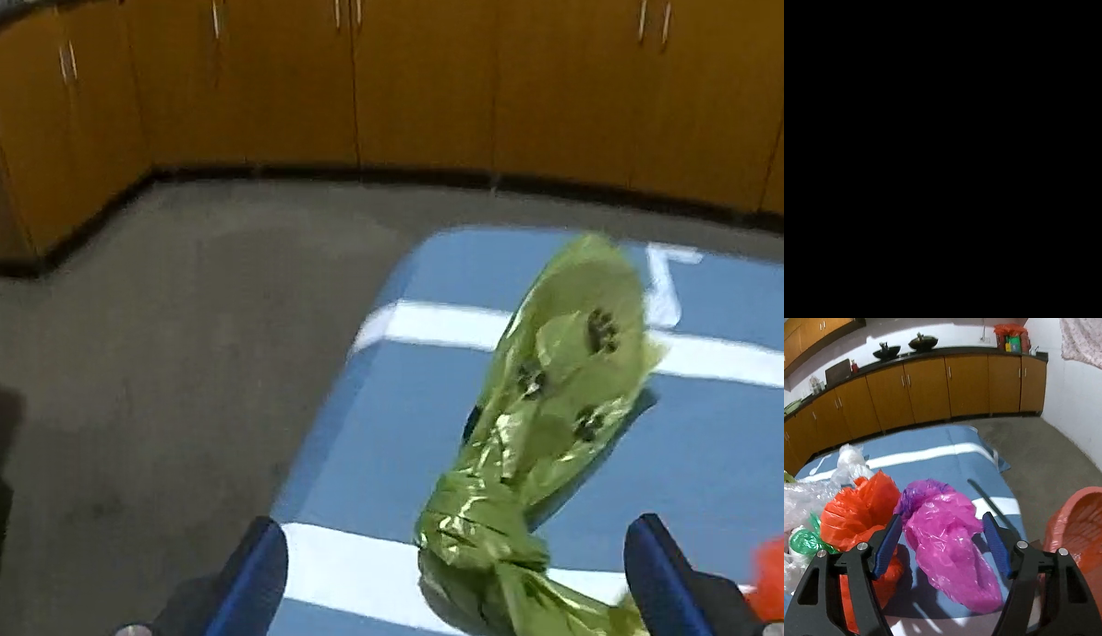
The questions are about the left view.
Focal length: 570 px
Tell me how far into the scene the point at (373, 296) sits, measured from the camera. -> I'd say 120.1 centimetres.
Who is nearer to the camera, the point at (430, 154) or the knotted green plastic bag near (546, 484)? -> It's the knotted green plastic bag near (546, 484).
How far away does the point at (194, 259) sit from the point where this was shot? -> It's about 140.3 centimetres away.
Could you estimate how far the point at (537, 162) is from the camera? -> It's roughly 143.9 centimetres from the lens.
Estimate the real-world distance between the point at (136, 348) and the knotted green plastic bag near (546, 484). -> ~113.6 centimetres
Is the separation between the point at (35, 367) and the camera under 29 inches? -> nope
